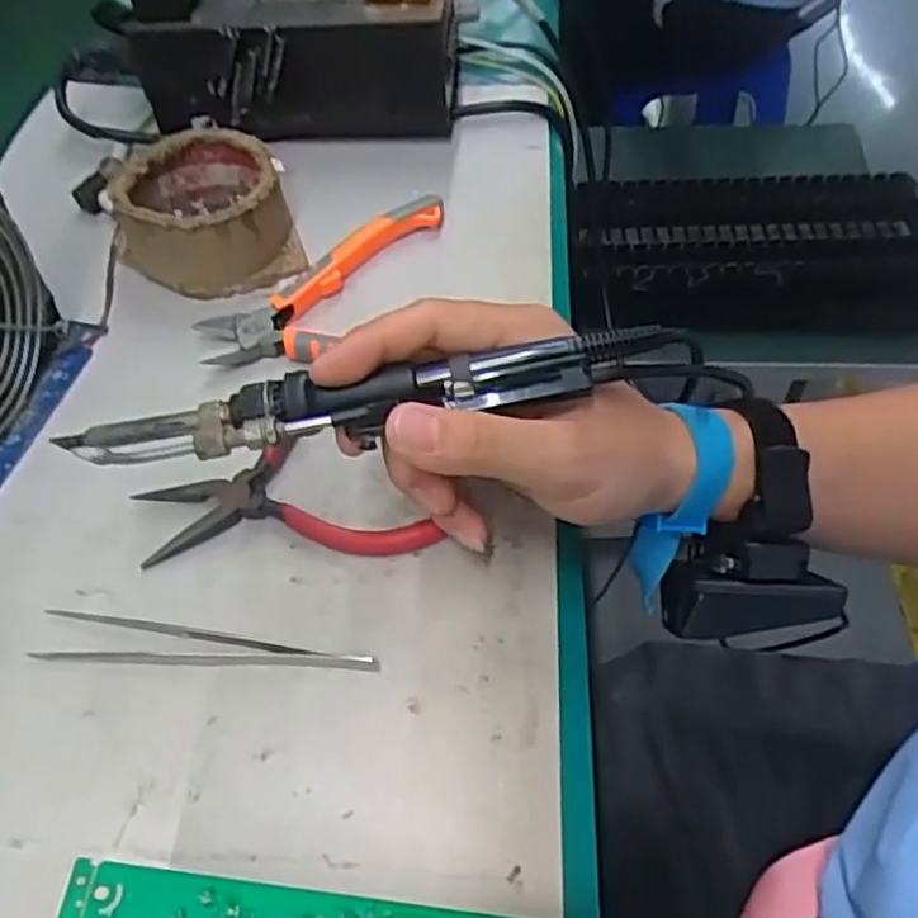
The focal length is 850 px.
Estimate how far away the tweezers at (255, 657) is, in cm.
31.7
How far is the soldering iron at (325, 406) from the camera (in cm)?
29.7
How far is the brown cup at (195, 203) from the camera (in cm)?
44.7
